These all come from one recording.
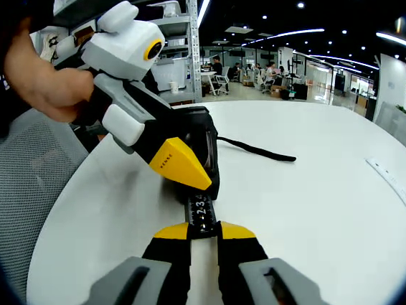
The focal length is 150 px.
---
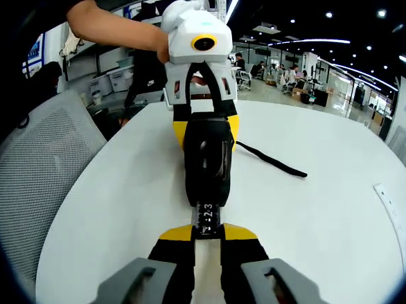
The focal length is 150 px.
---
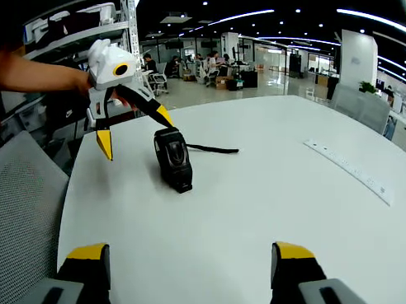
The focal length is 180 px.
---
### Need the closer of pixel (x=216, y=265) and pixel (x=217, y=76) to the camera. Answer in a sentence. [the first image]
The nearer one is pixel (x=216, y=265).

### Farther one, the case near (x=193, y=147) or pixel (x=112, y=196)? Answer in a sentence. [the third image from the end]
Pixel (x=112, y=196) is further.

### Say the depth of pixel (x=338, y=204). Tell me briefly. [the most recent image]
Roughly 230 millimeters from the viewpoint.

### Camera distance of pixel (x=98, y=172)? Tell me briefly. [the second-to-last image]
203 millimeters or so.

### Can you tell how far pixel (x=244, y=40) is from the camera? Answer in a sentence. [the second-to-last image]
I'd estimate 4313 millimeters.

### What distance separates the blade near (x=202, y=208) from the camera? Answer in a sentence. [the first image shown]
The depth is 131 millimeters.

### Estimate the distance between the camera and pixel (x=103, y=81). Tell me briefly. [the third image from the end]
102 millimeters.

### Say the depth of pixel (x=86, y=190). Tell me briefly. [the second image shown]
169 millimeters from the camera.

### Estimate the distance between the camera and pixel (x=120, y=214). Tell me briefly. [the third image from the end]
Roughly 141 millimeters from the viewpoint.

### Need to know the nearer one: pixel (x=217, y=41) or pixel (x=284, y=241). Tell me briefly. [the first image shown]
Pixel (x=284, y=241), by the look of it.

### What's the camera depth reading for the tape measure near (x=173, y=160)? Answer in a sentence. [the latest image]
That's 268 millimeters.

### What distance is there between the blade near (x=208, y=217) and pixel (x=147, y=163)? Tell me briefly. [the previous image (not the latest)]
Around 141 millimeters, point to point.

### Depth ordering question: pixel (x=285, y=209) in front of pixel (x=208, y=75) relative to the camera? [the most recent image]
Yes.

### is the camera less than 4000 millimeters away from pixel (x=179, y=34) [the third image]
No.

